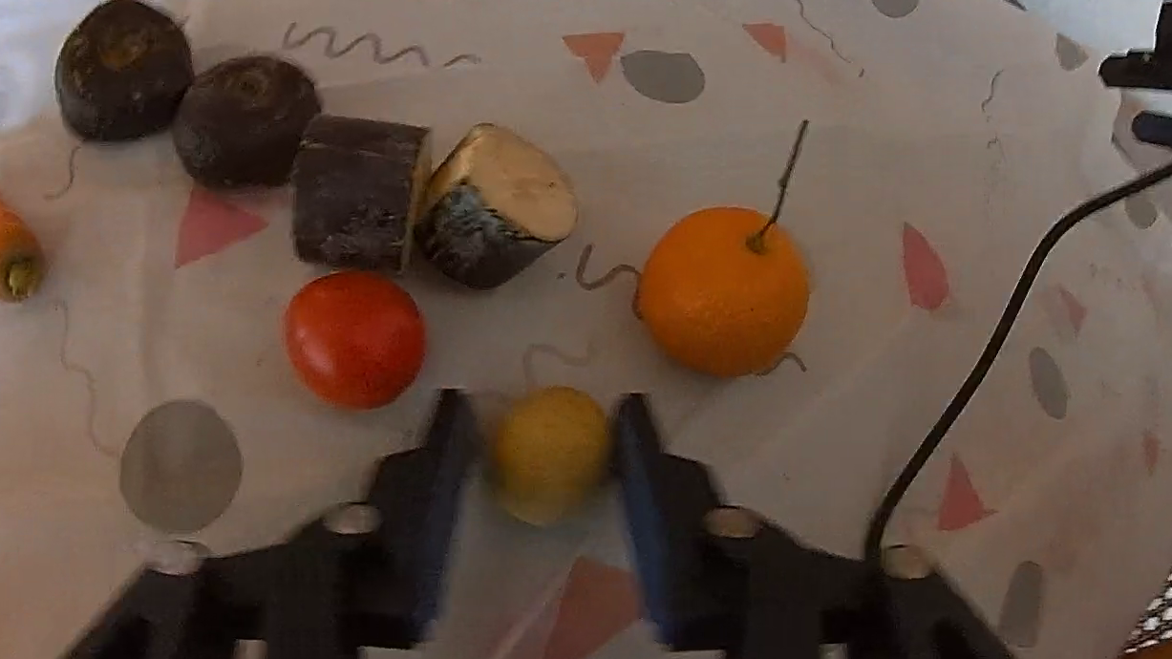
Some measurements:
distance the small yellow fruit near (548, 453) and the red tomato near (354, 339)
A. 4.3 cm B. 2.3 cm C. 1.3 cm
A
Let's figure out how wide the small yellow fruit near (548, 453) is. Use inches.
0.9 in
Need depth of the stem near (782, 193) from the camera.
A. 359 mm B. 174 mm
B
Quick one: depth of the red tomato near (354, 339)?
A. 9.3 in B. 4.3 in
B
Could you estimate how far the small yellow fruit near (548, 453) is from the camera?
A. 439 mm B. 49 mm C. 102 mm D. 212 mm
C
